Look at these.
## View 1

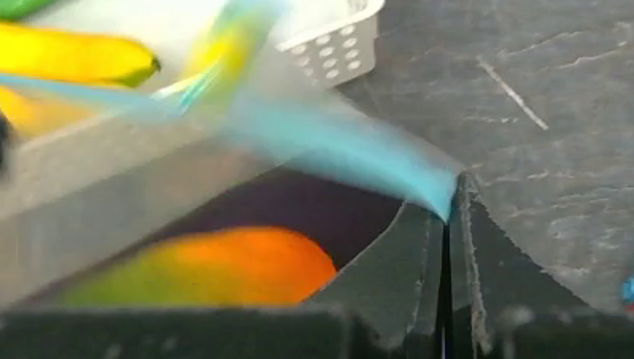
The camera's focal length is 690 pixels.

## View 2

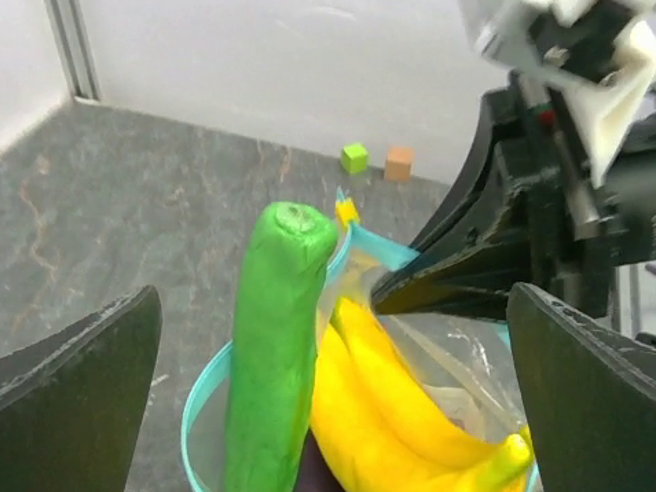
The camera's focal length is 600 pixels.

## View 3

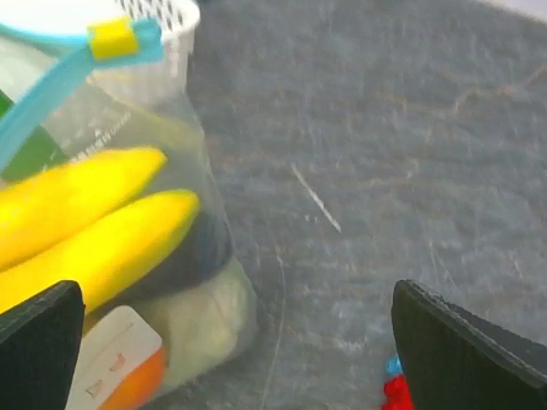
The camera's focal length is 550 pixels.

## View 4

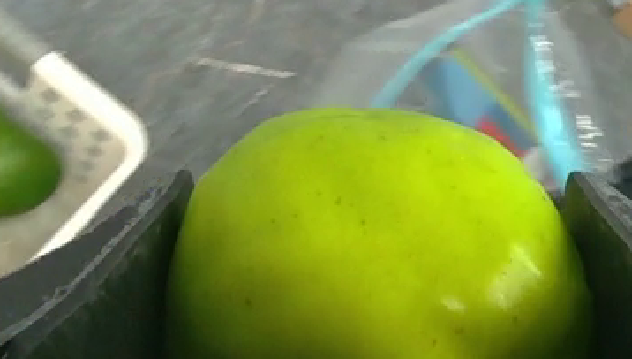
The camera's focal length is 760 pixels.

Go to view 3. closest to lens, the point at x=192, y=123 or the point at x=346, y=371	The point at x=346, y=371.
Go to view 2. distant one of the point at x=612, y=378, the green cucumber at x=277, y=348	The green cucumber at x=277, y=348.
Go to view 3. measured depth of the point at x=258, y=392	36.7 centimeters.
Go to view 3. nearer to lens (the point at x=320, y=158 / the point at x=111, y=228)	The point at x=111, y=228.
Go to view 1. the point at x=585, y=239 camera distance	40.4 centimeters.
